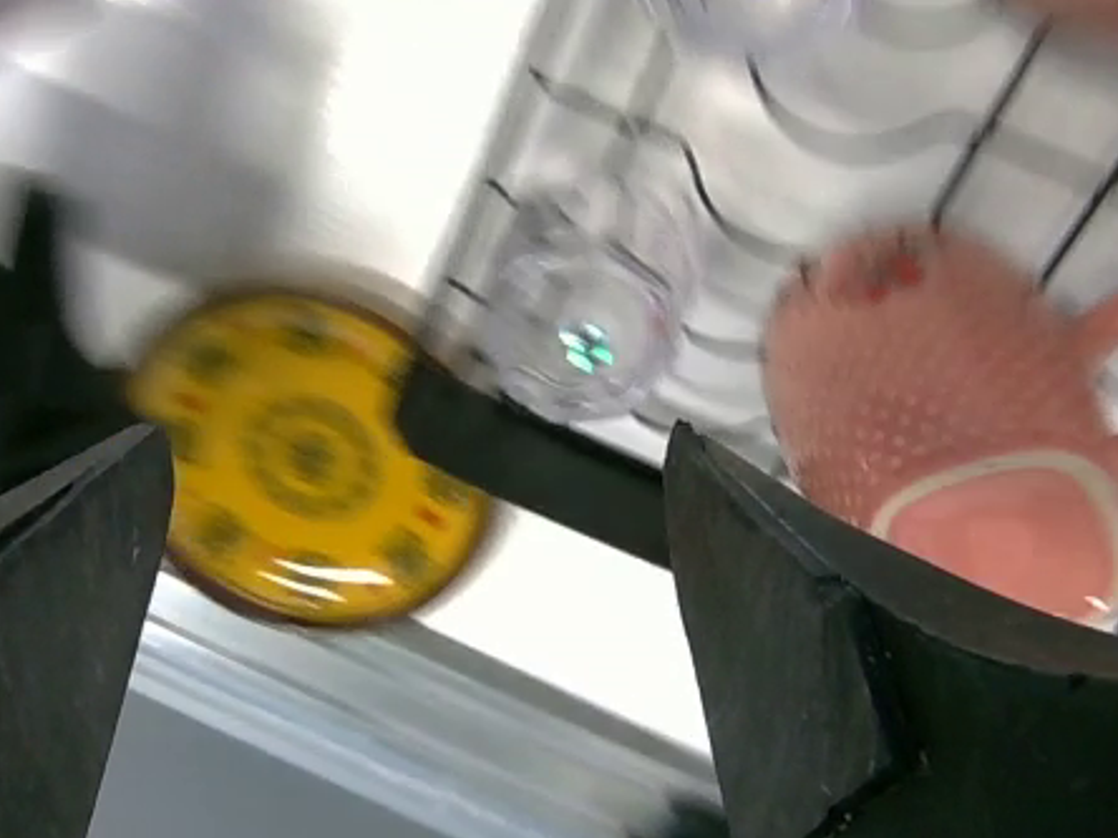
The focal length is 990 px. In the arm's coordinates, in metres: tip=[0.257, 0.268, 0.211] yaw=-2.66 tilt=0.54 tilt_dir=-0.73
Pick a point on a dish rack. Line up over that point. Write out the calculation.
Dish rack: at (1068, 147)
Where the gripper would land: (514, 259)
Gap right in the picture ~ 0.143 m
Gap up in the picture ~ 0.021 m
Picture right, in the arm's axes = (cos(yaw), sin(yaw)) = (cos(-2.66), sin(-2.66)) = (-0.886, -0.463)
Picture up, in the arm's axes = (-sin(yaw), cos(yaw)) = (0.463, -0.886)
Move = gap right * picture right + gap up * picture up = 0.143 * (-0.886, -0.463) + 0.021 * (0.463, -0.886) = (-0.117, -0.085) m
Target = tip + move = (0.257, 0.268) + (-0.117, -0.085) = (0.140, 0.183) m
Length of the move = sqrt((-0.117)**2 + (-0.085)**2) = 0.145 m
Lined up to begin with (within 0.02 m)? 0.145 >= 0.02, so no
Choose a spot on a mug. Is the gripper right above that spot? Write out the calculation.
Mug: at (927, 383)
Where the gripper would land: (514, 259)
Gap right in the picture ~ 0.095 m
Gap up in the picture ~ -0.019 m
Picture right, in the arm's axes = (cos(yaw), sin(yaw)) = (cos(-2.66), sin(-2.66)) = (-0.886, -0.463)
Picture up, in the arm's axes = (-sin(yaw), cos(yaw)) = (0.463, -0.886)
Move = gap right * picture right + gap up * picture up = 0.095 * (-0.886, -0.463) + (-0.019) * (0.463, -0.886) = (-0.093, -0.027) m
Target = tip + move = (0.257, 0.268) + (-0.093, -0.027) = (0.164, 0.241) m
Length of the move = sqrt((-0.093)**2 + (-0.027)**2) = 0.097 m
Lined up (within 0.02 m)? 0.097 >= 0.02, so no
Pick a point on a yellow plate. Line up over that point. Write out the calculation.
Yellow plate: at (308, 522)
Where the gripper would land: (514, 259)
Gap right in the picture ~ -0.093 m
Gap up in the picture ~ -0.142 m
Picture right, in the arm's axes = (cos(yaw), sin(yaw)) = (cos(-2.66), sin(-2.66)) = (-0.886, -0.463)
Picture up, in the arm's axes = (-sin(yaw), cos(yaw)) = (0.463, -0.886)
Move = gap right * picture right + gap up * picture up = -0.093 * (-0.886, -0.463) + (-0.142) * (0.463, -0.886) = (0.017, 0.169) m
Target = tip + move = (0.257, 0.268) + (0.017, 0.169) = (0.274, 0.437) m
Length of the move = sqrt(0.017**2 + 0.169**2) = 0.170 m
Lined up to begin with (within 0.02 m)? 0.170 >= 0.02, so no
